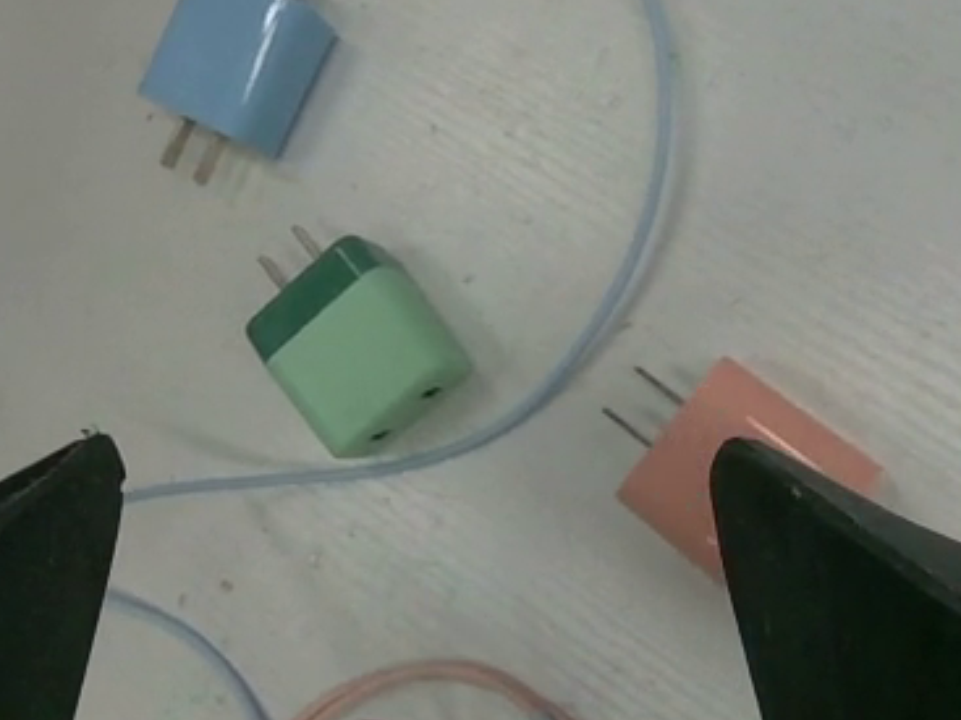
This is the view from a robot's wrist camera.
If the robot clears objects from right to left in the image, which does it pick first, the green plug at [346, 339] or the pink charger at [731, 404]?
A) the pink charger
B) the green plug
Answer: A
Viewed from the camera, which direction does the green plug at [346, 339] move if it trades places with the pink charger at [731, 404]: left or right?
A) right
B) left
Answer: A
